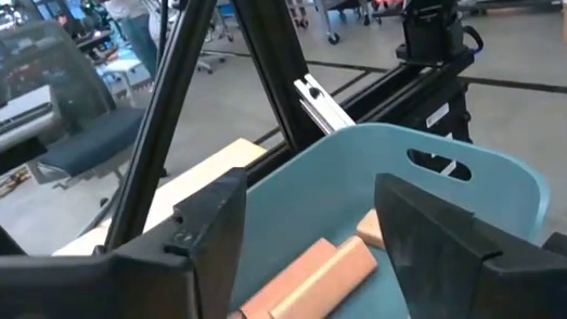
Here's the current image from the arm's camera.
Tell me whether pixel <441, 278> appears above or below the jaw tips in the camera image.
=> Below.
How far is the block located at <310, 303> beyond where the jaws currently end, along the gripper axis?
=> About 7.4 centimeters.
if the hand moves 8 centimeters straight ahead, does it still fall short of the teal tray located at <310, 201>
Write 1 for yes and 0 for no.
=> 1
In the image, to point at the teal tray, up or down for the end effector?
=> Down.
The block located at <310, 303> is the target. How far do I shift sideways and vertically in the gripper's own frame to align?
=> Right by 0.4 centimeters and down by 12.5 centimeters.
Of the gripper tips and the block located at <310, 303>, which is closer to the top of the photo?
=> The gripper tips.
